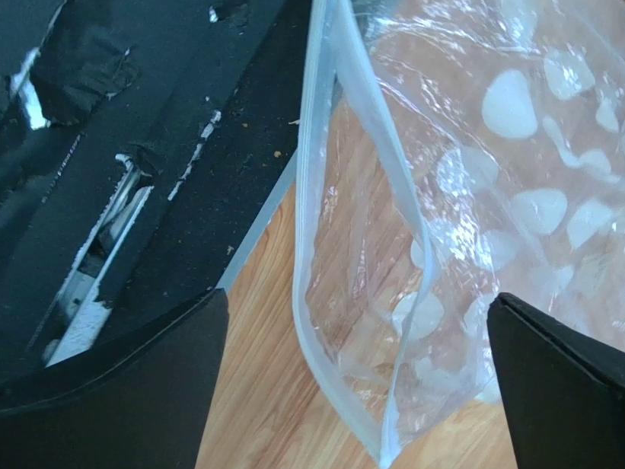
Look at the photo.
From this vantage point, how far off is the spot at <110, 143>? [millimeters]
About 187 mm
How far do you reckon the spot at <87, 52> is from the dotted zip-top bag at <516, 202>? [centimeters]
About 21.1 cm
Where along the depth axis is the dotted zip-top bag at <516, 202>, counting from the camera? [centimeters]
About 25.9 cm
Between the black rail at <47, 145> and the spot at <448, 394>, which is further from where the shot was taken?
The spot at <448, 394>
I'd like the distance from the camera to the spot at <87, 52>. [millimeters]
About 175 mm
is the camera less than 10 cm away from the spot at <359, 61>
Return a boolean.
False
